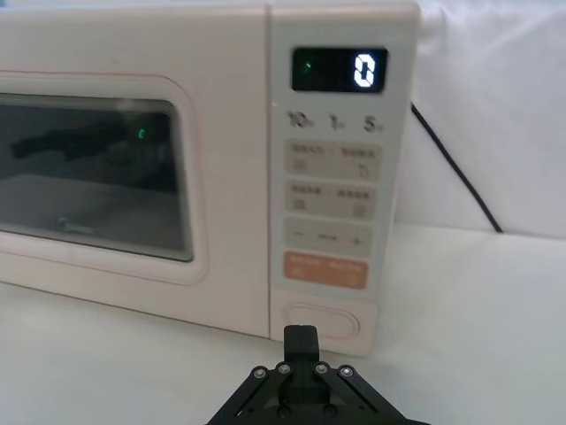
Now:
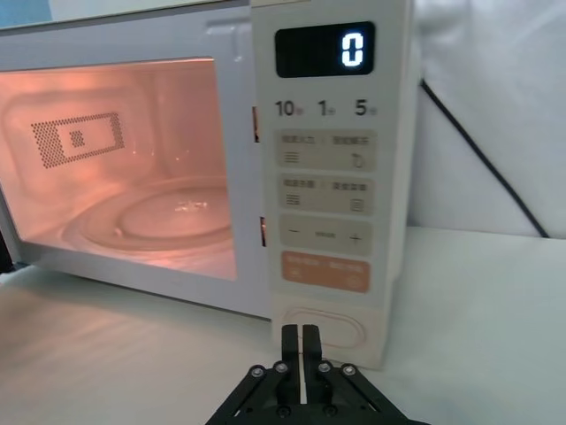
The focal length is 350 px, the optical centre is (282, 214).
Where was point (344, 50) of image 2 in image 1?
[357, 71]
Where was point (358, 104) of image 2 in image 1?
[367, 120]
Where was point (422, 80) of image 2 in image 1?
hidden
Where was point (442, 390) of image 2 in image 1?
[422, 373]
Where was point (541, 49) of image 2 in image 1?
[505, 64]
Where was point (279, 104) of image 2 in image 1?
[291, 115]
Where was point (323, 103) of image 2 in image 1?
[334, 117]
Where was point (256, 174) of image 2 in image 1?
[264, 180]
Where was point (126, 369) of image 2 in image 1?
[125, 366]
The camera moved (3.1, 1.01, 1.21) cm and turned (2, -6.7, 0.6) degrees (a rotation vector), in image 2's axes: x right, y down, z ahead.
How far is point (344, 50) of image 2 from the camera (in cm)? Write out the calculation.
Match in image 1: (357, 71)
Lens distortion: small
Without the rotation = (357, 71) rotated by (-2, 6.7, -0.6) degrees = (398, 80)
Shift in x = 398 − 344 = 54 px
Pixels from centre = 398 − 282 = 116 px
Depth = (focal length × move right − pixels from centre × move ahead) / shift = (350 × 3.1 − 116 × 1.21) / 54 = (1085 − 140.36) / 54 = 944.64 / 54 = 17.5 cm
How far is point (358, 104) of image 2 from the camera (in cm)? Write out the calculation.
Match in image 1: (367, 120)
Lens distortion: small
Without the rotation = (367, 120) rotated by (-2, 6.7, -0.6) degrees = (410, 129)
Shift in x = 410 − 358 = 52 px
Pixels from centre = 410 − 282 = 128 px
Depth = (focal length × move right − pixels from centre × move ahead) / shift = (350 × 3.1 − 128 × 1.21) / 52 = (1085 − 154.88) / 52 = 930.12 / 52 = 17.9 cm
